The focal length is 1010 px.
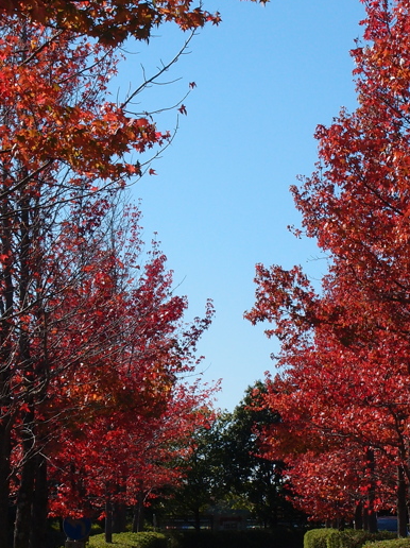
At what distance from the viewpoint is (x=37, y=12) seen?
6.77 metres

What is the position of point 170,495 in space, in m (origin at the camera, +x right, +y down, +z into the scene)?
(-2.25, 14.37, 64.98)

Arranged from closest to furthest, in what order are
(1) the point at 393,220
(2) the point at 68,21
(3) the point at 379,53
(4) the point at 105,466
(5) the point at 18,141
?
1. (2) the point at 68,21
2. (5) the point at 18,141
3. (3) the point at 379,53
4. (1) the point at 393,220
5. (4) the point at 105,466

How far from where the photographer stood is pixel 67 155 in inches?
352

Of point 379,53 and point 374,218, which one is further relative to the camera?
point 374,218

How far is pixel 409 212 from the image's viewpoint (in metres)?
14.2

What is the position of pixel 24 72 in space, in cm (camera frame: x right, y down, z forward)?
(-155, -172, 892)

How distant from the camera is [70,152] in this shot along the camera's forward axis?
350 inches

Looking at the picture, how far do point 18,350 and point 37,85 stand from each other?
6615 millimetres

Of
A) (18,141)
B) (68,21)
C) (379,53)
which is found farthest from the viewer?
(379,53)

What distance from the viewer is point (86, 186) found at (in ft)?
44.9

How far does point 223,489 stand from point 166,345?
4796 centimetres

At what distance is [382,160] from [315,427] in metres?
10.6

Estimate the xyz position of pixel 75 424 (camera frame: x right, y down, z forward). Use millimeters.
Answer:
(-2429, 2828, 18970)

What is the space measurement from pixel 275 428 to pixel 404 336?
16.6m

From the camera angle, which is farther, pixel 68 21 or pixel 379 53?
pixel 379 53

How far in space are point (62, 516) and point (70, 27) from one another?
1905 cm

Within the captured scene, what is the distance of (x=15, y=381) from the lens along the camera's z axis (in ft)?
51.8

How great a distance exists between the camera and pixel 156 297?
2535 cm

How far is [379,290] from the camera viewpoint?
1671 cm

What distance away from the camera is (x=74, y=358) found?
15.7 metres

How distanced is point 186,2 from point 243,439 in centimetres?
6285

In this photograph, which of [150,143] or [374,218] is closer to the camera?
[150,143]
